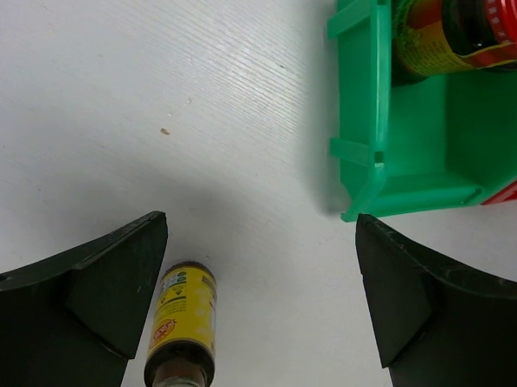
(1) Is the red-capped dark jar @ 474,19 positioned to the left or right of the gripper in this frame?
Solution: right
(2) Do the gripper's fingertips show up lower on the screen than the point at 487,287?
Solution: no
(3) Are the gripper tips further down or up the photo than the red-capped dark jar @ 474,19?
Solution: down
